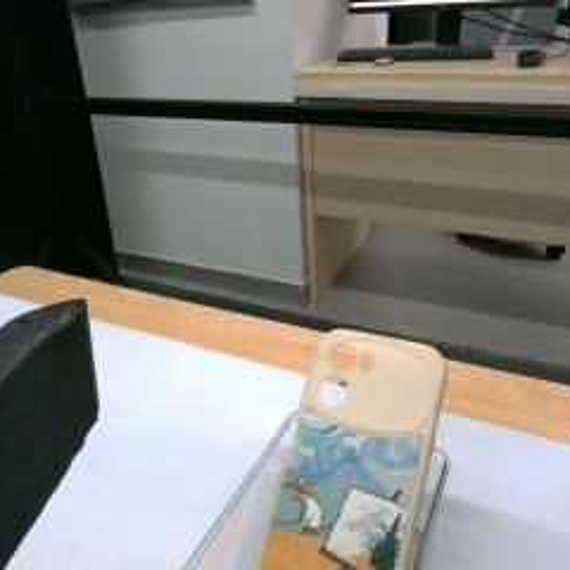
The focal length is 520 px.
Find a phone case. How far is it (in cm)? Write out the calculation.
Location: (362, 450)
Endpoints: (290, 444), (422, 474)
Size in the image = √((422 − 290)² + (474 − 444)²) = 135 px
Actual size ≈ 7.7 cm
Distance from the camera = focal length × actual size ÷ size in the image = 520 × 7.7 ÷ 135 = 29.7 cm
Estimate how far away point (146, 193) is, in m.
1.83
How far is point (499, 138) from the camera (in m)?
1.27
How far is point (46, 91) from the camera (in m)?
1.45
